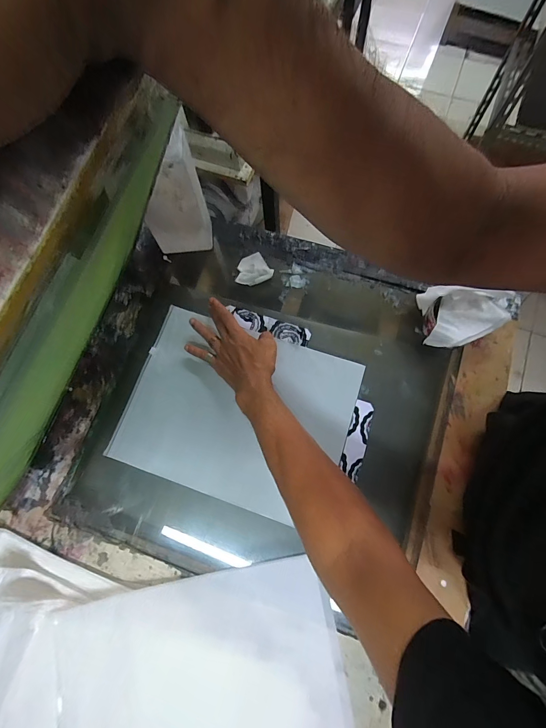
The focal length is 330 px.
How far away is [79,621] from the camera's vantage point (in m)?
0.427

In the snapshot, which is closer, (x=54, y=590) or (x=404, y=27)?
(x=54, y=590)

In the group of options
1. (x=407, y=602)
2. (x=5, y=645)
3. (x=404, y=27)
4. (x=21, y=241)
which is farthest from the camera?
(x=404, y=27)

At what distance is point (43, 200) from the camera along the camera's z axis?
9.7 cm

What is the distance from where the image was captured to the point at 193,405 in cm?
53.2

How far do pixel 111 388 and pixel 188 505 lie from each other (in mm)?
228

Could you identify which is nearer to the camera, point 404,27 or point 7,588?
point 7,588

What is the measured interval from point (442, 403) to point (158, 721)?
22.76 inches

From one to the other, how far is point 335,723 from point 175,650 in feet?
0.732

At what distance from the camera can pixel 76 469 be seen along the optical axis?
1.672 ft

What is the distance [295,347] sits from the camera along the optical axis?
547 mm

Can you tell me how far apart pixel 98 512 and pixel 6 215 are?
0.519 metres

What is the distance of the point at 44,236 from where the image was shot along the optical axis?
0.097 meters

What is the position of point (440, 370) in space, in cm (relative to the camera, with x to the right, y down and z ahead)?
(27.5, 1.1, 53.4)

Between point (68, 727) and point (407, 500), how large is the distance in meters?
0.524

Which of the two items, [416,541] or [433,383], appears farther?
[433,383]

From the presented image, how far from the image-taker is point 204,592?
45.5cm

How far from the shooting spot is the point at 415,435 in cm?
51.9

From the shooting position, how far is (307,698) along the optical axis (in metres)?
0.421

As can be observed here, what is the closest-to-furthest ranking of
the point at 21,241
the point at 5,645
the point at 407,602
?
the point at 21,241 → the point at 407,602 → the point at 5,645

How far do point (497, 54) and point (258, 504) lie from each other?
2.407 meters

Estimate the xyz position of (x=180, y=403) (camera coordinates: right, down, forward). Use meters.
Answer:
(-0.151, 0.065, 0.533)

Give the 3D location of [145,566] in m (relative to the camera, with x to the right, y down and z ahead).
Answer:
(-0.185, 0.293, 0.472)
